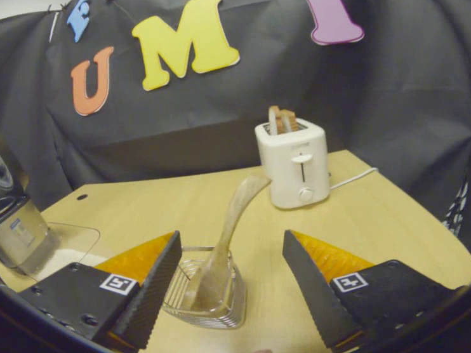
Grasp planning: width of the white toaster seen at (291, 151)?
12.2 centimeters

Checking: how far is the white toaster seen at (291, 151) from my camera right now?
36.8 centimeters

